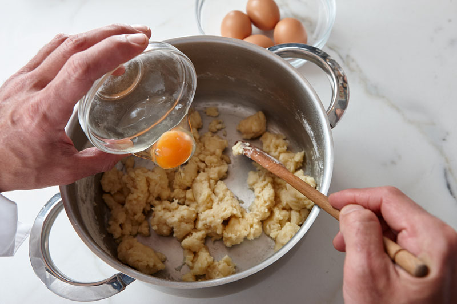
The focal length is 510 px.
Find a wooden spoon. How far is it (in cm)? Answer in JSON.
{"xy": [325, 205], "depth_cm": 40.2}
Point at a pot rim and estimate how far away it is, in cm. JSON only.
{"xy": [269, 259], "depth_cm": 39.2}
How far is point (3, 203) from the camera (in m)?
0.43
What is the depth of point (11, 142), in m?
0.38
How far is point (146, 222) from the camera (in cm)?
49.9
